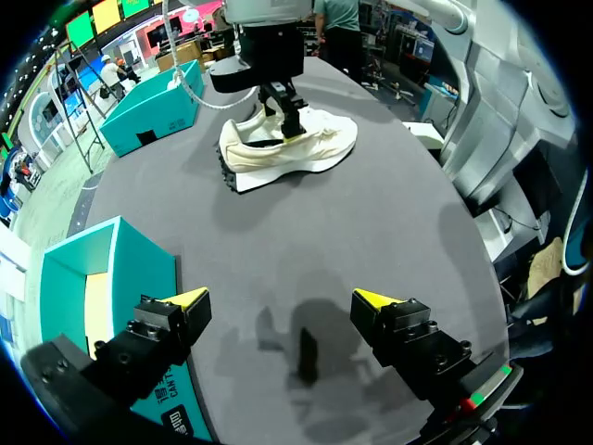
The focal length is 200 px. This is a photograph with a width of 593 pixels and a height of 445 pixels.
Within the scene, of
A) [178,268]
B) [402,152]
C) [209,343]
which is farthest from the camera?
[402,152]

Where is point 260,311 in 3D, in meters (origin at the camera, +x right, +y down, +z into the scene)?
(-0.040, 0.124, 0.249)

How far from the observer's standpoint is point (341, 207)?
32.7 cm

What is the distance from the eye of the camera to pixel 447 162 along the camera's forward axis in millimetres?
580

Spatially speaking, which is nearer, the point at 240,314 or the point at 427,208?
the point at 240,314

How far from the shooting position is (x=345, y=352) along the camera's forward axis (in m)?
0.22

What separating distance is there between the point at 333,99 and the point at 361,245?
47.6 centimetres

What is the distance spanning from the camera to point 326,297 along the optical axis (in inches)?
10.13

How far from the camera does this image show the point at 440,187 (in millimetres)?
346

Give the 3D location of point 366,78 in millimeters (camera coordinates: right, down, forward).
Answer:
(1187, -2230, 2272)

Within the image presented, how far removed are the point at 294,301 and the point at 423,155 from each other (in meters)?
0.46

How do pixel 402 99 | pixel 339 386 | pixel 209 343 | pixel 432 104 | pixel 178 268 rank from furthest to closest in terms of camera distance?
pixel 402 99
pixel 432 104
pixel 178 268
pixel 209 343
pixel 339 386

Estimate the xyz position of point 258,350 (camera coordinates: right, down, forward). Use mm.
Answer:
(-42, 174, 222)

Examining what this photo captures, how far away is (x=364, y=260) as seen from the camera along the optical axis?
0.919ft

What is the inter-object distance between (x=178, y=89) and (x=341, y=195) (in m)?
0.48

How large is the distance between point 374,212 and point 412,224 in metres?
0.08

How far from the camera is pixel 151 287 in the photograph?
0.20m

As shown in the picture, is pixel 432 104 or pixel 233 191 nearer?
pixel 233 191

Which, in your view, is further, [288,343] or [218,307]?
[218,307]

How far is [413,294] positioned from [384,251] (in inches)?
3.41

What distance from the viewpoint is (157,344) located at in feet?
0.15

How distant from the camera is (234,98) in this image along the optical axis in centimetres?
54.2

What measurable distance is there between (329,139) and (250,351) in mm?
368
